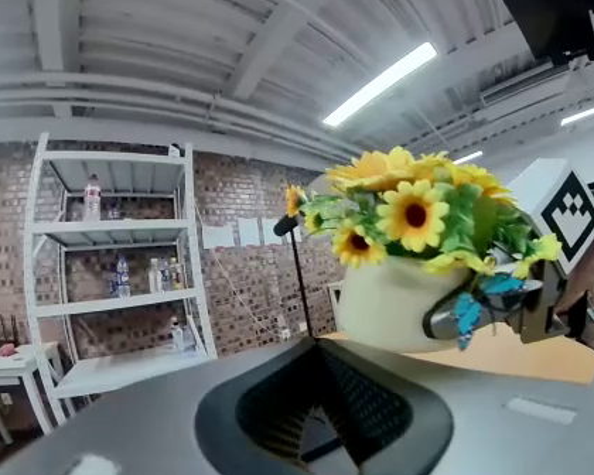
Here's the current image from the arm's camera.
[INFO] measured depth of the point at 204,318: 1.2 m
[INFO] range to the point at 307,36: 1.5 m
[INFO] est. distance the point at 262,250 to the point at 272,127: 1.4 m
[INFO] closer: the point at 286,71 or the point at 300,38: The point at 300,38
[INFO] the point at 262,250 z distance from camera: 2.3 m
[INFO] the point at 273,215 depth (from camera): 2.4 m
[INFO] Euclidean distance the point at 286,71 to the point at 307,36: 0.5 m
